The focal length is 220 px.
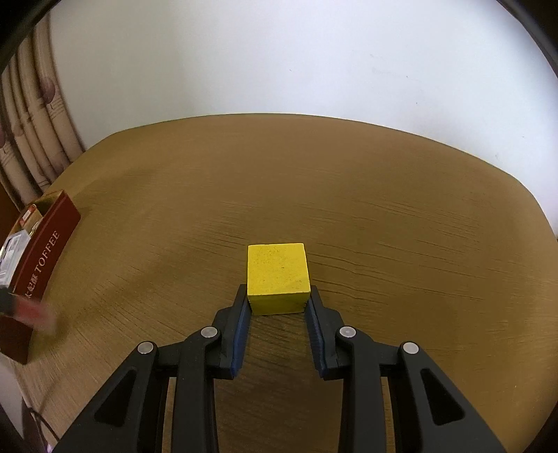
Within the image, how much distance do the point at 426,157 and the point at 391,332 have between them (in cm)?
29.6

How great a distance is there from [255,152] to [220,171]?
2.36 inches

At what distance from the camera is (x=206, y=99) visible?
1.278 feet

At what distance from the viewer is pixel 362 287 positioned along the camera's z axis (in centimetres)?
15.2

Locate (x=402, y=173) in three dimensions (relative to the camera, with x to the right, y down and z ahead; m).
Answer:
(0.172, -0.085, 0.242)

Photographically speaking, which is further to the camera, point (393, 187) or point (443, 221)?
point (393, 187)

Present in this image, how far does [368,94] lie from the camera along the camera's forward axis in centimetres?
28.8

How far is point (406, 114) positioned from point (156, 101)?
577mm

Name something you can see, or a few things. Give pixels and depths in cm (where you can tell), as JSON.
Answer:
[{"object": "worktop", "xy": [384, 209], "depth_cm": 20.1}, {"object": "toffee tin", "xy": [44, 244]}, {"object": "yellow block", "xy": [278, 279], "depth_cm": 10.8}]

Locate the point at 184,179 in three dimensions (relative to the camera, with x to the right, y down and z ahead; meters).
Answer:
(-0.119, -0.077, 0.259)

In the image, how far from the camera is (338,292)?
0.151 metres

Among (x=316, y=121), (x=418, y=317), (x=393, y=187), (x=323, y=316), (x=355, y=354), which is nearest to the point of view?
(x=355, y=354)

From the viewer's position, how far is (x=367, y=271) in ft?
0.524

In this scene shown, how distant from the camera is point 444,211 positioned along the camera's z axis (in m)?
0.194

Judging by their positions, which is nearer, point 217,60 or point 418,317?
point 418,317

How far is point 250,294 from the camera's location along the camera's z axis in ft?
0.340

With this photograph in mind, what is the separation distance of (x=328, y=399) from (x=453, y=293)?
139mm

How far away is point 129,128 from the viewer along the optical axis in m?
0.504
